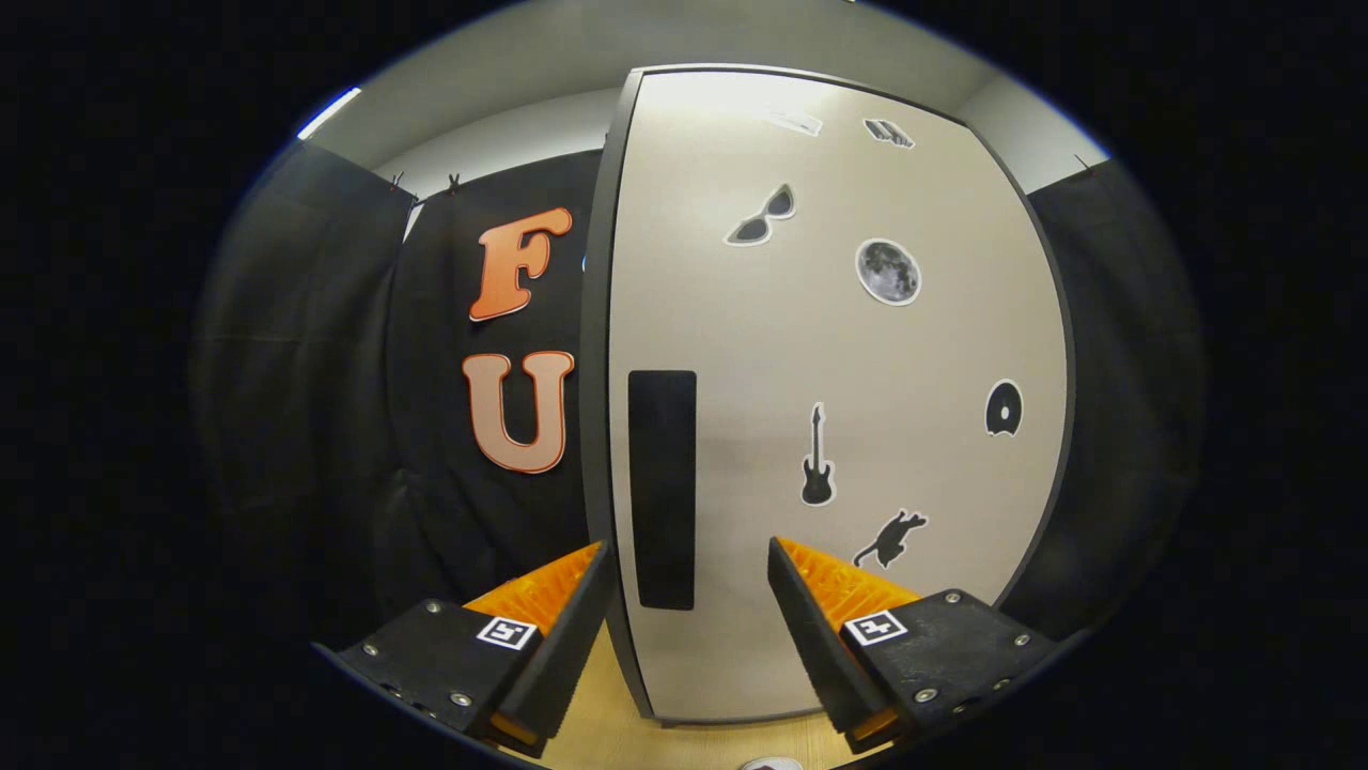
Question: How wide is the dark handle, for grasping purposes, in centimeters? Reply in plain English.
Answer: About 3.9 cm, judging by the image.

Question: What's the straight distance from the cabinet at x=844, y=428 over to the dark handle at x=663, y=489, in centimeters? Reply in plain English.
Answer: Just about 11.5 cm.

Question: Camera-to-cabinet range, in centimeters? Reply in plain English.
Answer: I'd estimate 19.3 cm.

